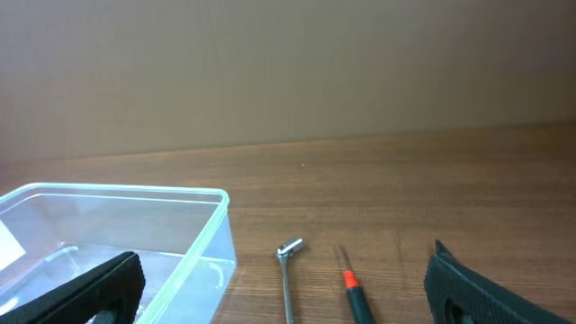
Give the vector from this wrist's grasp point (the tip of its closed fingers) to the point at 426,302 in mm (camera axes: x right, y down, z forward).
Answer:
(134, 100, 180)

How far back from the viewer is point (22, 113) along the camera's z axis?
699mm

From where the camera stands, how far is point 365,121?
607 millimetres

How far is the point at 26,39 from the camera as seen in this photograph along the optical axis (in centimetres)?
60.5

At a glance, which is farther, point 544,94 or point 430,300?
point 544,94

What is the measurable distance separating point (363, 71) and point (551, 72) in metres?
0.33

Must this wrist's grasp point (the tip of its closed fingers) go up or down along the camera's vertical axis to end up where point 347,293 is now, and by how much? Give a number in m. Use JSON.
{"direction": "down", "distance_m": 0.094}

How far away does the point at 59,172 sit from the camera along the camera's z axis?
2.192 feet

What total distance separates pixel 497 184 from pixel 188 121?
588 millimetres

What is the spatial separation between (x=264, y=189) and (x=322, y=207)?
111 mm

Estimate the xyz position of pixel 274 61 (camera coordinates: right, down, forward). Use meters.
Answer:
(-0.022, -0.193, 0.568)

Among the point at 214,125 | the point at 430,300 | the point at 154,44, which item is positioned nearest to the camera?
the point at 430,300

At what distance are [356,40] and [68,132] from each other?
0.70 metres

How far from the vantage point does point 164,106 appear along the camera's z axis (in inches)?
25.36

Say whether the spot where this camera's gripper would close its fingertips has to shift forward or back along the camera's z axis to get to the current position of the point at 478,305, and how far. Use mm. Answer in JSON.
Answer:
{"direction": "back", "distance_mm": 24}

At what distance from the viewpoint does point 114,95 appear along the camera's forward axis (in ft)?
2.12

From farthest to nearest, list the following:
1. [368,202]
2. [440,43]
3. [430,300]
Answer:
[440,43]
[368,202]
[430,300]

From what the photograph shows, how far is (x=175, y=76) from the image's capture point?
607 mm

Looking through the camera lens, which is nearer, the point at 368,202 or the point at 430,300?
the point at 430,300

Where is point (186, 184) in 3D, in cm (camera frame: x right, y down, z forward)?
(-18.2, 4.4, 53.7)

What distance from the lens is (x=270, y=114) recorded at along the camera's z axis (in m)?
0.62

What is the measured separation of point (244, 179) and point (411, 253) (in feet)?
0.99

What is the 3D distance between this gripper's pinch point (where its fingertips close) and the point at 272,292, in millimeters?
239

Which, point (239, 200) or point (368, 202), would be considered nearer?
point (368, 202)

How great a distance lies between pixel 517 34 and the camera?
499 mm

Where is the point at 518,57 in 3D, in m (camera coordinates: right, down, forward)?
(0.417, -0.185, 0.516)

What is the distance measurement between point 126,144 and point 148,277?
46.0 centimetres
